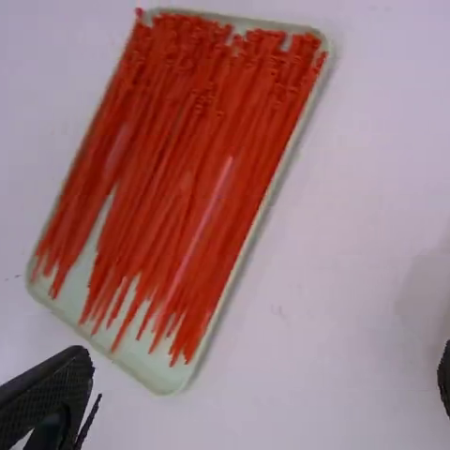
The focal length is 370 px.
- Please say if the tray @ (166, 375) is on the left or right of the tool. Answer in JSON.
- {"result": "left"}
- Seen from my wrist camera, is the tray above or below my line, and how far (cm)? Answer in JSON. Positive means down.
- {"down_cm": 20.3}
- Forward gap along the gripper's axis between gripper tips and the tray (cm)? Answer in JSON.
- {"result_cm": 18.1}
